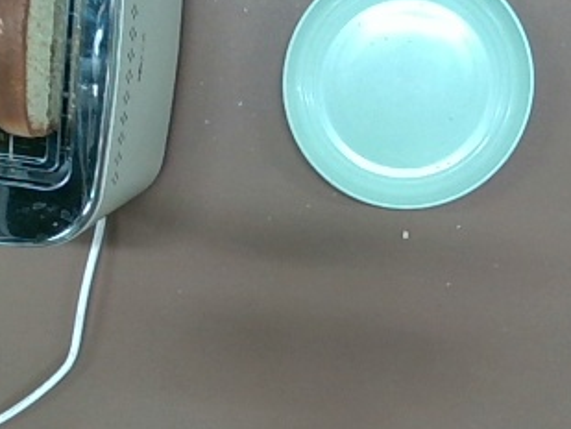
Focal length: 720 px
Prompt: What's the camera depth reading for pixel [403, 78]?
Response: 57.7 cm

Prompt: What's the camera depth reading for pixel [111, 52]?
Response: 42.3 cm

Prompt: What's the camera depth reading for pixel [213, 313]?
Response: 64.0 cm

Prompt: What's the camera depth reading for pixel [19, 147]?
Response: 43.5 cm

Prompt: What's the camera depth reading for pixel [254, 209]?
Response: 61.7 cm

Prompt: What's the camera depth reading for pixel [263, 167]?
Response: 60.9 cm

Prompt: How far is pixel [217, 60] from where the picture was taken?
Response: 59.2 cm

Prompt: Pixel [254, 209] to pixel [263, 167], how far?
Response: 3.8 cm

